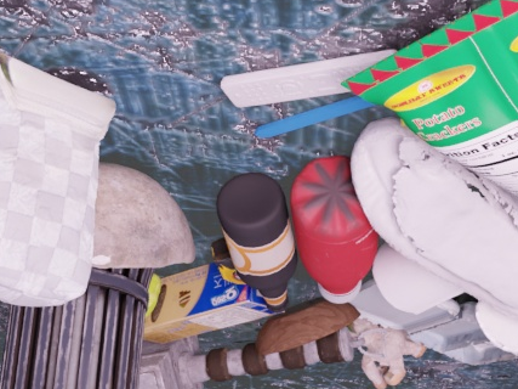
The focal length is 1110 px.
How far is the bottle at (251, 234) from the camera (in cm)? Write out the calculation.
Opposite edges: (246, 172), (276, 312)
Actual size across the view: about 12.9 cm
Apparent size = sqrt((276 - 246)^2 + (312 - 172)^2) = 143 px
Distance from the camera = focal length * actual size / apparent size = 1110 * 12.9 / 143 = 100.1 cm
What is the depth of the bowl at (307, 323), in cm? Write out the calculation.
Opposite edges: (255, 345), (354, 307)
Actual size across the view: about 11.0 cm
Apparent size = sqrt((354 - 255)^2 + (345 - 307)^2) = 106 px
Distance from the camera = focal length * actual size / apparent size = 1110 * 11.0 / 106 = 115.2 cm
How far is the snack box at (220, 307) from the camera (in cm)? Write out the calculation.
Opposite edges: (149, 341), (280, 309)
Actual size across the view: about 14.6 cm
Apparent size = sqrt((280 - 149)^2 + (341 - 309)^2) = 135 px
Distance from the camera = focal length * actual size / apparent size = 1110 * 14.6 / 135 = 120.0 cm
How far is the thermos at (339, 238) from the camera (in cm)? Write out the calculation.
Opposite edges: (306, 164), (356, 295)
Actual size across the view: about 12.5 cm
Apparent size = sqrt((356 - 306)^2 + (295 - 164)^2) = 140 px
Distance from the camera = focal length * actual size / apparent size = 1110 * 12.5 / 140 = 99.1 cm
